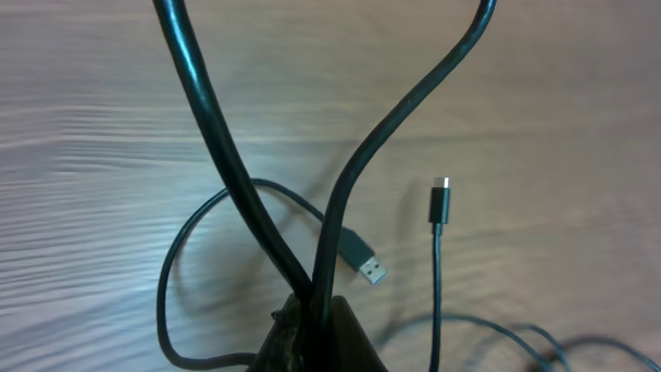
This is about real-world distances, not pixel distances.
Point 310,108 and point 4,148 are 20 cm apart.
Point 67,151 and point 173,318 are 13 cm apart.
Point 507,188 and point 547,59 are 14 cm apart.
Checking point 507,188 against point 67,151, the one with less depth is point 67,151.
